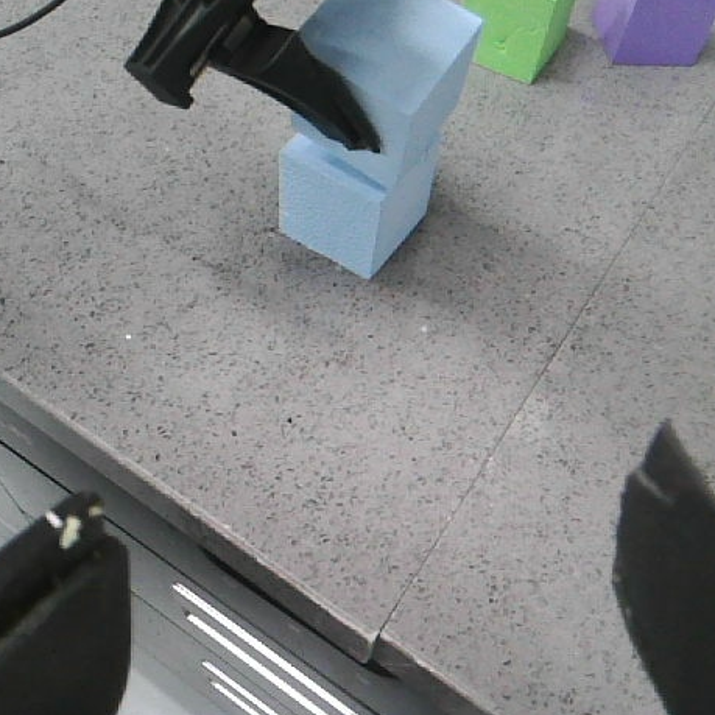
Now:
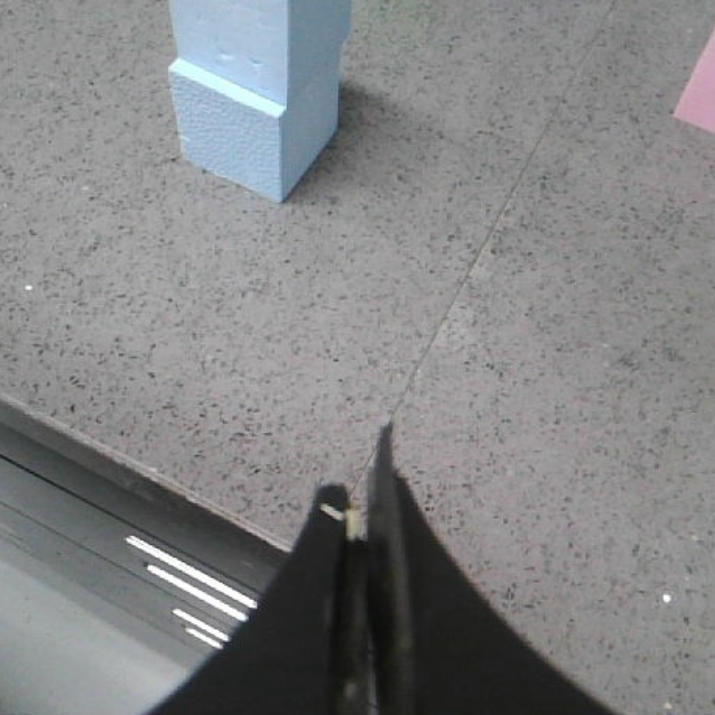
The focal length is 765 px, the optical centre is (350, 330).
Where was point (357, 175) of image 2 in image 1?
[444, 259]
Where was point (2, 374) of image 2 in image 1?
[95, 417]
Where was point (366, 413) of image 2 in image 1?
[436, 495]
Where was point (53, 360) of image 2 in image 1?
[144, 409]
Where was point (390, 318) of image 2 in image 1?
[466, 403]
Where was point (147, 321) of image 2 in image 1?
[234, 380]
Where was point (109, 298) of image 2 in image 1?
[201, 354]
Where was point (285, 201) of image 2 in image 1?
[374, 278]
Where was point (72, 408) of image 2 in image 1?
[157, 457]
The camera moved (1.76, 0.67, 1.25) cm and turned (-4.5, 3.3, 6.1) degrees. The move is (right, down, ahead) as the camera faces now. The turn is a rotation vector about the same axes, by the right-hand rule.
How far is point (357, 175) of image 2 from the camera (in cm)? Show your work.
Same point in image 1: (444, 259)
Lens distortion: small
Without the rotation = (444, 259) rotated by (4.5, -3.3, -6.1) degrees = (389, 191)
Parallax in x = 389 - 357 = 32 px
Pixels from centre = 389 - 350 = 39 px
Depth = (focal length * move right - pixels from centre * move ahead) / parallax = (765 * 1.76 - 39 * 1.25) / 32 = (1346.4 - 48.75) / 32 = 1297.65 / 32 = 40.6 cm
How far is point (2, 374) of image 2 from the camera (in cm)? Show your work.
Same point in image 1: (95, 417)
Lens distortion: small
Without the rotation = (95, 417) rotated by (4.5, -3.3, -6.1) degrees = (55, 387)
Parallax in x = 55 - 2 = 53 px
Pixels from centre = 55 - 350 = -295 px
Depth = (focal length * move right - pixels from centre * move ahead) / parallax = (765 * 1.76 - (-295) * 1.25) / 53 = (1346.4 - (-368.75)) / 53 = 1715.15 / 53 = 32.4 cm
